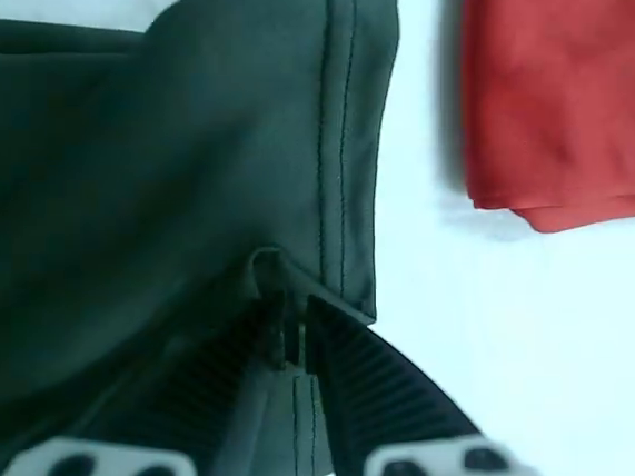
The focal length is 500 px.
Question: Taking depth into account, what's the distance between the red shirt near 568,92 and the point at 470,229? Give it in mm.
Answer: 50 millimetres

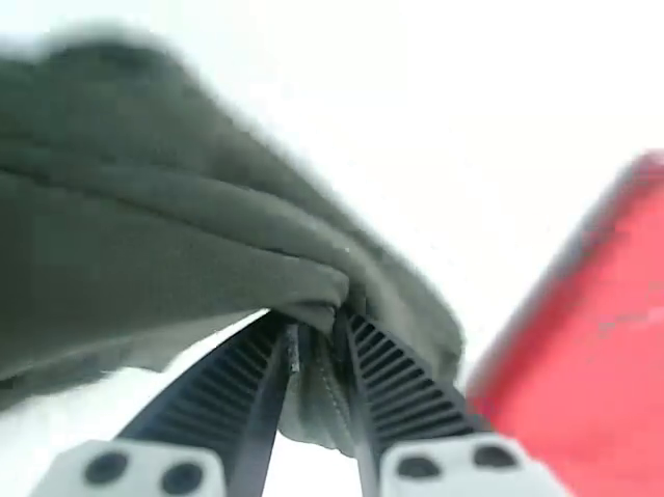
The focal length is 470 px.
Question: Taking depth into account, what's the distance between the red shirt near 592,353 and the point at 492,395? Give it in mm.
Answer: 37 millimetres

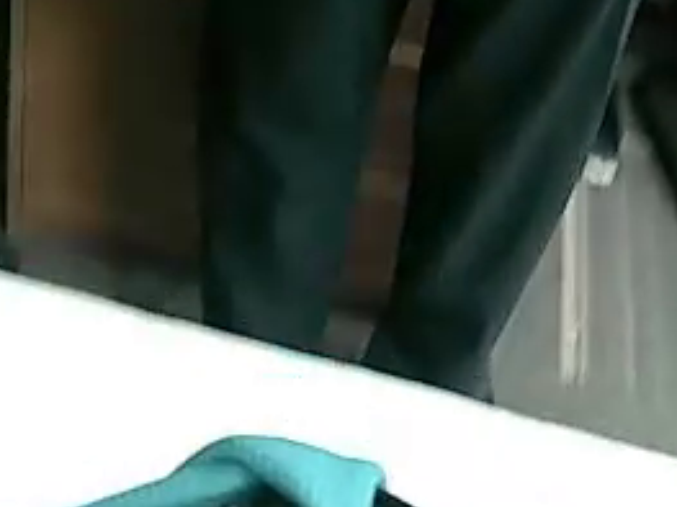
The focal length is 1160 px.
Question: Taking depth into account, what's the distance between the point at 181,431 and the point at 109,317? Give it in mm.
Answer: 67 millimetres

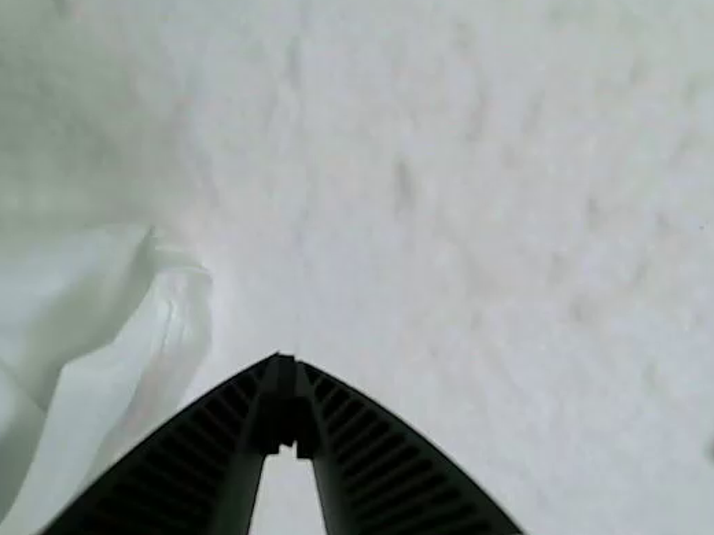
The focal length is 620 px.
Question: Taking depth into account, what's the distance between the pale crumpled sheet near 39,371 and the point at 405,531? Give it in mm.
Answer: 131 millimetres

